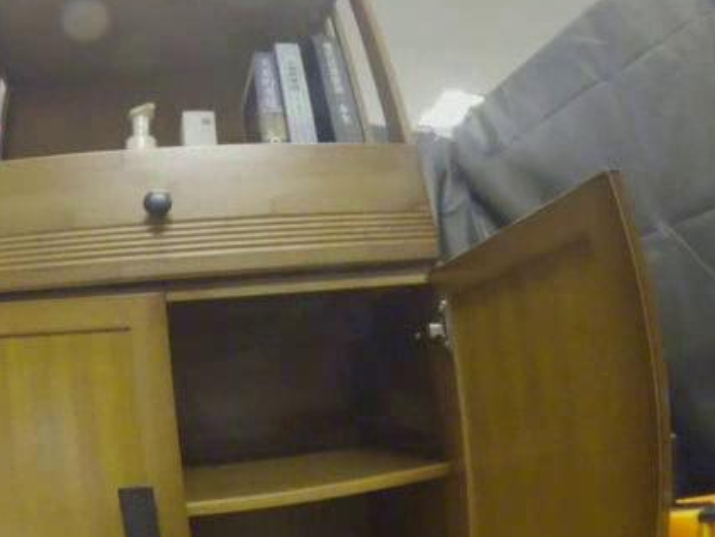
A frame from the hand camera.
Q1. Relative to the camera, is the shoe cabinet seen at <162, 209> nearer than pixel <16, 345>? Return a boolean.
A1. False

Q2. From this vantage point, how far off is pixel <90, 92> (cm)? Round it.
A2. 34

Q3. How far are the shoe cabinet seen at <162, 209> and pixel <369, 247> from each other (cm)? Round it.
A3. 8

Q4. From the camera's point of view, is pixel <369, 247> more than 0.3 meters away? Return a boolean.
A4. False

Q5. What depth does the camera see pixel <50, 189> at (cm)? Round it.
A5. 17

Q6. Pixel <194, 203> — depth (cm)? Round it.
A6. 19

